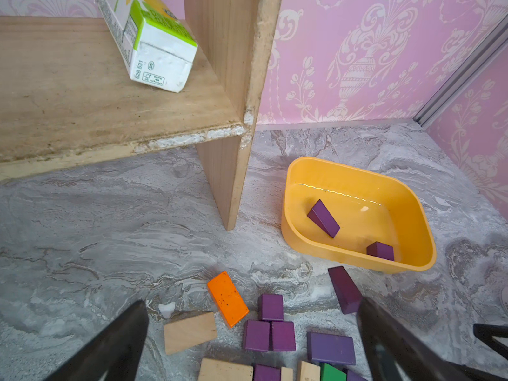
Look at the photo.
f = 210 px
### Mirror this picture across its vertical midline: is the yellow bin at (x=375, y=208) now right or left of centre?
Left.

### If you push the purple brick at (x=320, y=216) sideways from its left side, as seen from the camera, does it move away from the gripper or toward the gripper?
Away from the gripper.

